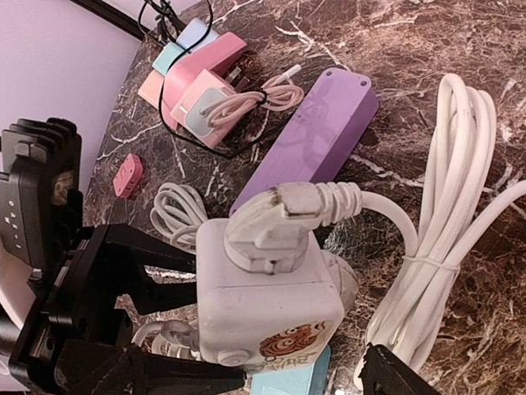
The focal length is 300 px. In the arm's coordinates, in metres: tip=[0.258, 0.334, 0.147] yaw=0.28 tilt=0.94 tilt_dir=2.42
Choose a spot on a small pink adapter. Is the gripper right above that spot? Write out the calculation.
Small pink adapter: pixel (129, 175)
Spot straight below the gripper: (300, 351)
Gap right in the image: about -0.339 m
Gap up in the image: about 0.209 m
Image right, in the arm's axes = (cos(yaw), sin(yaw)) = (cos(0.28), sin(0.28)) = (0.961, 0.276)
Image up, in the arm's axes = (-sin(yaw), cos(yaw)) = (-0.276, 0.961)
Move = gap right * image right + gap up * image up = -0.339 * (0.961, 0.276) + 0.209 * (-0.276, 0.961) = (-0.383, 0.107) m
Goal = tip + move = (0.258, 0.334) + (-0.383, 0.107) = (-0.125, 0.441) m
Length of the move = sqrt((-0.383)^2 + 0.107^2) = 0.398 m
Lined up (within 0.02 m)? 0.398 >= 0.02, so no
